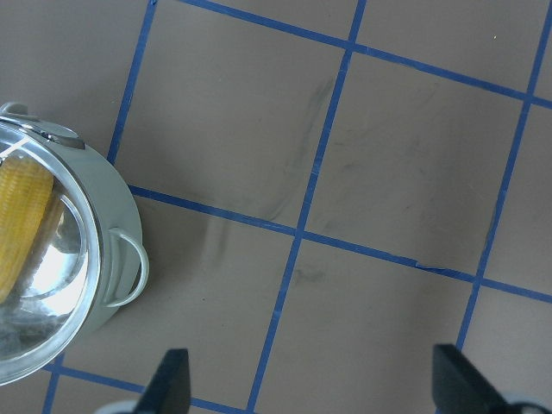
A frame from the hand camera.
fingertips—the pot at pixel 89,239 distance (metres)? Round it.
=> 0.27 metres
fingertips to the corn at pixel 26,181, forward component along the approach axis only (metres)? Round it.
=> 0.24 metres
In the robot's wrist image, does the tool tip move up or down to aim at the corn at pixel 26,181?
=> up
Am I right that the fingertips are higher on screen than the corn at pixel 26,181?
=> no
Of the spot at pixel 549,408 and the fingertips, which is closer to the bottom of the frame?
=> the spot at pixel 549,408
